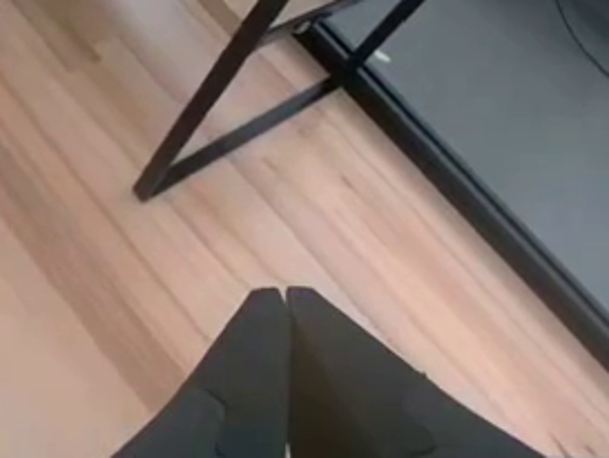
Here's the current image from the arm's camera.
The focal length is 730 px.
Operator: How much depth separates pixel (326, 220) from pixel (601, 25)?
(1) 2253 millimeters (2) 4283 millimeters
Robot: (1)
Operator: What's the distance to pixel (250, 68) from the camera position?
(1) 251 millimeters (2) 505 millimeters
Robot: (2)
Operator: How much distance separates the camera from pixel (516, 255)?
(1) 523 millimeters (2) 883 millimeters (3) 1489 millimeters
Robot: (1)
